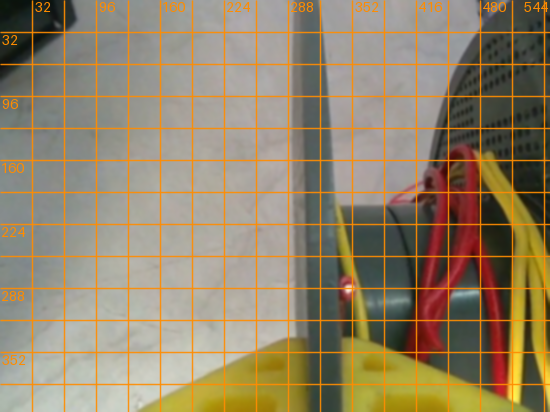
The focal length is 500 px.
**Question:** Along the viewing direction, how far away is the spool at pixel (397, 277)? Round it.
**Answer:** 0.13 m

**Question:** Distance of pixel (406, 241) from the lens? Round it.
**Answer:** 0.13 m

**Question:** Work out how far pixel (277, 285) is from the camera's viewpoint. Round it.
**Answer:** 0.43 m

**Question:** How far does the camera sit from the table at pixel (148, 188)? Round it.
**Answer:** 0.38 m

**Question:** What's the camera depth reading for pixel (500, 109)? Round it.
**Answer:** 0.16 m

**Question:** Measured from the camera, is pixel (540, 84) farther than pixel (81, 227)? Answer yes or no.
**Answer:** no

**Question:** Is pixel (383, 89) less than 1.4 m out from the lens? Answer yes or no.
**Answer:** yes

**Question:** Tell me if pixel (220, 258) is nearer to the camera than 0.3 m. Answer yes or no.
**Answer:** no

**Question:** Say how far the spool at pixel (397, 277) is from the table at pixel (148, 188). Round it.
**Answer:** 0.28 m

